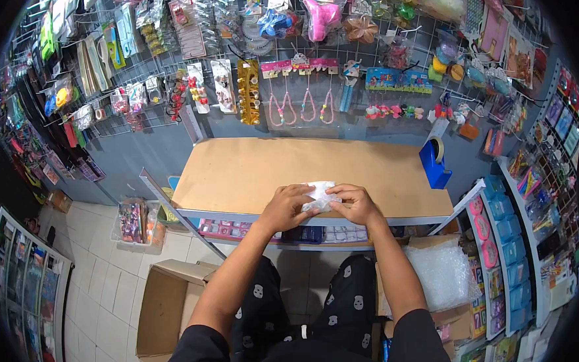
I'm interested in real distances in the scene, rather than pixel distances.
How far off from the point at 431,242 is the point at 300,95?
0.71 metres

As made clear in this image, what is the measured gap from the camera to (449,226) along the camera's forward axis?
100.4 cm

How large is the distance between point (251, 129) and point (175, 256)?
1.02 meters

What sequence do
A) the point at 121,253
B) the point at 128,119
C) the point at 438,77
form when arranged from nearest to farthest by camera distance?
the point at 438,77, the point at 128,119, the point at 121,253

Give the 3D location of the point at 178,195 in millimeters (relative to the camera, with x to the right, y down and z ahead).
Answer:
(-339, 43, 551)

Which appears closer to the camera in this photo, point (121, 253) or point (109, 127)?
point (109, 127)

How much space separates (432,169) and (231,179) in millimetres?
635

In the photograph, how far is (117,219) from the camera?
44.77 inches

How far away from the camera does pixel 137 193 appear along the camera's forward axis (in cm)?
117.2

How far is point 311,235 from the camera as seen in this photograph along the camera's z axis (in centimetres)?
67.6

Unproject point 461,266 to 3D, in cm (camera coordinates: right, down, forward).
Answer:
(67.3, 32.5, 51.7)

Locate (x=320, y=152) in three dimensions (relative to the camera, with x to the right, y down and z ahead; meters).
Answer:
(0.097, -0.090, 0.636)

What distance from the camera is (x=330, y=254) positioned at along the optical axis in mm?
1088

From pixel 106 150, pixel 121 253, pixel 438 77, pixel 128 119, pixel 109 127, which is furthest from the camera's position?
pixel 121 253

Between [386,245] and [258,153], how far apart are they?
18.32 inches

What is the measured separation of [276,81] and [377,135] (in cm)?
41.1

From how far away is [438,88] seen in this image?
1.575 feet

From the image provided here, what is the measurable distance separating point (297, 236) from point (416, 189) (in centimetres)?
42.8

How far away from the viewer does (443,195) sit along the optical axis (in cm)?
51.9

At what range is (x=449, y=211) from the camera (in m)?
0.49

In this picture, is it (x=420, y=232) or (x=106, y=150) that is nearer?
(x=420, y=232)

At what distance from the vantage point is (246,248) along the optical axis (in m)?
0.40

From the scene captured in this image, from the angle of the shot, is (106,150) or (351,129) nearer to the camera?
(351,129)
